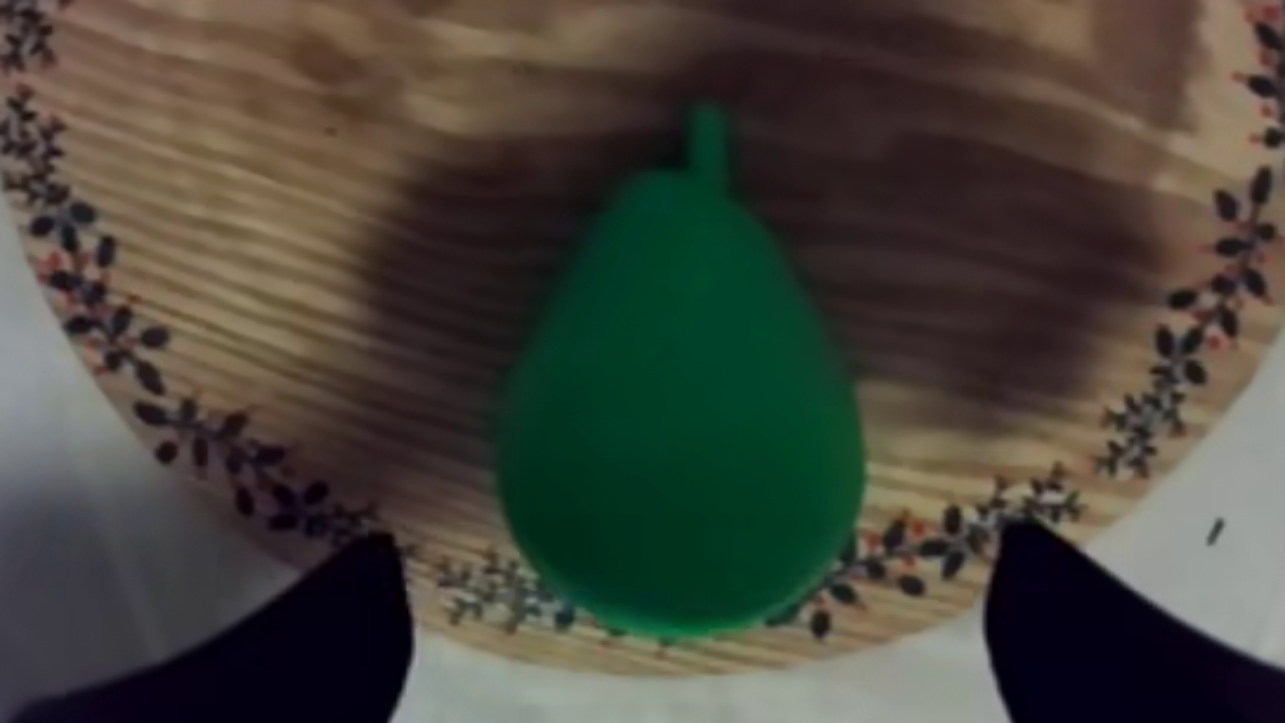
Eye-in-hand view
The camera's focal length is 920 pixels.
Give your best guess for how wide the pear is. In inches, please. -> 2
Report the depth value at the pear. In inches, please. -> 5
